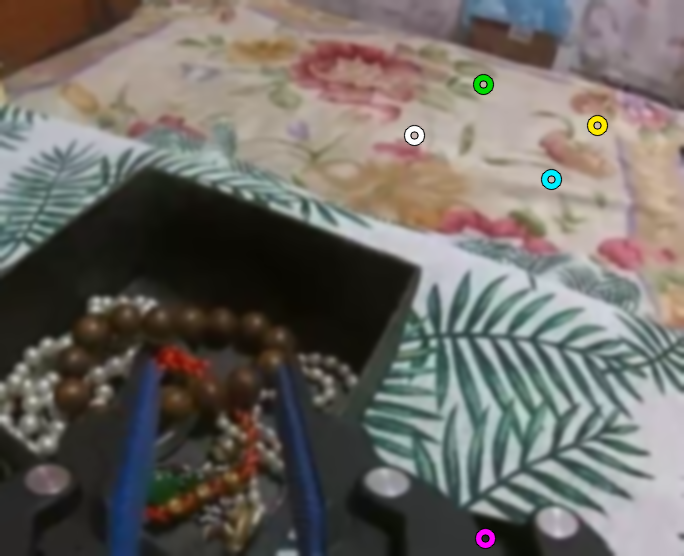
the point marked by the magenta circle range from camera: 8 cm
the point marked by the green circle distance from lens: 112 cm
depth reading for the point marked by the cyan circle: 90 cm
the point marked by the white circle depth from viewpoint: 94 cm
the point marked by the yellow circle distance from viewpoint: 106 cm
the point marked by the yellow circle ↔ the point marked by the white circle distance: 44 cm
